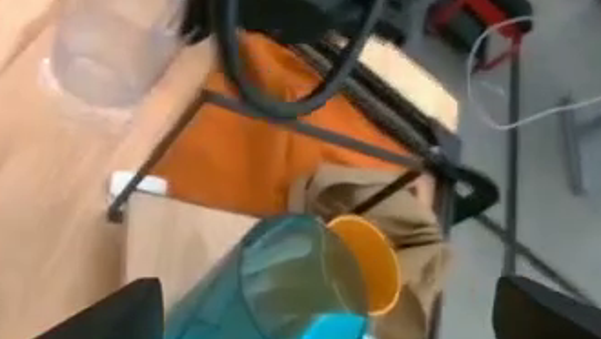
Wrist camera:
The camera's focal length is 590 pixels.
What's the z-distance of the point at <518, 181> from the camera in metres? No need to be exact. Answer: 2.8 metres.
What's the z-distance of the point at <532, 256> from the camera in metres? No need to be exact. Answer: 2.5 metres.
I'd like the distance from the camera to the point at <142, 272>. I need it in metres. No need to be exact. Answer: 0.4 metres.
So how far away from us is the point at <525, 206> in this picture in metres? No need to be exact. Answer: 2.7 metres.
